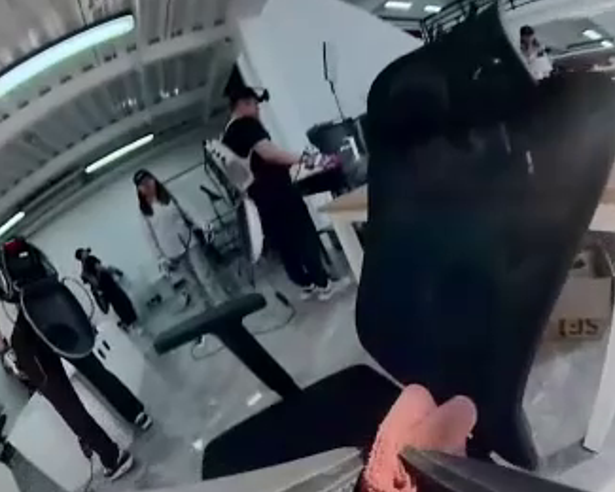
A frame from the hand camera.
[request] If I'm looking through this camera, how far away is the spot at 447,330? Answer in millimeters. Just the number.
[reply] 408
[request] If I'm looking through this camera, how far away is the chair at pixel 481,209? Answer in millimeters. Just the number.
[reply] 351
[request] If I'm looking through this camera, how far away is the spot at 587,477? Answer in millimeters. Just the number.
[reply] 364
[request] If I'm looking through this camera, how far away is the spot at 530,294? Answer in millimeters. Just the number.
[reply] 266
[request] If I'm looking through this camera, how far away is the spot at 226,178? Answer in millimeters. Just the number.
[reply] 2076
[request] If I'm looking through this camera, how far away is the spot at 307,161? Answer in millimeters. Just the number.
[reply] 2146
